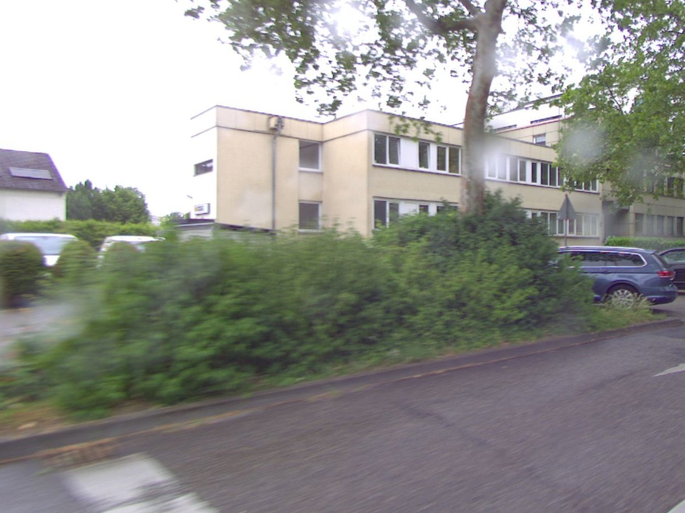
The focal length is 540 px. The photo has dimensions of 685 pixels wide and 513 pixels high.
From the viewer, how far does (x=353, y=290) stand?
675 cm

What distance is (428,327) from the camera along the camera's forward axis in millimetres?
7288

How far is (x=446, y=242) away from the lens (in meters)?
9.75

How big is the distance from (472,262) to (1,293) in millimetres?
10393

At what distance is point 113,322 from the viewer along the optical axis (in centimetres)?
515

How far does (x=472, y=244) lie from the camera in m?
9.06

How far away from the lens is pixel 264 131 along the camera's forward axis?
24.4 metres

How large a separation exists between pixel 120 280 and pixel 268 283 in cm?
175

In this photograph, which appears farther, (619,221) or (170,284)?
(619,221)

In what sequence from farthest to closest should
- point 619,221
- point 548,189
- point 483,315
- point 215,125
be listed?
point 619,221
point 548,189
point 215,125
point 483,315

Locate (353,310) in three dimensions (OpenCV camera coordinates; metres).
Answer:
(0.16, 0.72, 7.45)

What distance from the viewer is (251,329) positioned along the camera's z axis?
672 centimetres

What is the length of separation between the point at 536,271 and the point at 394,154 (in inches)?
659

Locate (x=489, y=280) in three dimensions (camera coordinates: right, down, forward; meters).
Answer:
(2.26, 0.35, 8.13)

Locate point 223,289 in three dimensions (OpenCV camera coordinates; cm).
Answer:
(-122, 33, 578)

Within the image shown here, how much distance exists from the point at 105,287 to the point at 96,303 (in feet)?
0.99

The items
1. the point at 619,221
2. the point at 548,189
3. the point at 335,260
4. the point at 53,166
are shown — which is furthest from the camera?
the point at 53,166

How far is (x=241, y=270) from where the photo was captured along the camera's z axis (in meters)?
5.80

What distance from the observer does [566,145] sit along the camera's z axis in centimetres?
1951

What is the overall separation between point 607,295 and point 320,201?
16563 millimetres

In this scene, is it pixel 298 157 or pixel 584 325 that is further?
pixel 298 157

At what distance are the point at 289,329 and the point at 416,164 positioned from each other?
19.1 meters

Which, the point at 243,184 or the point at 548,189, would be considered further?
the point at 548,189
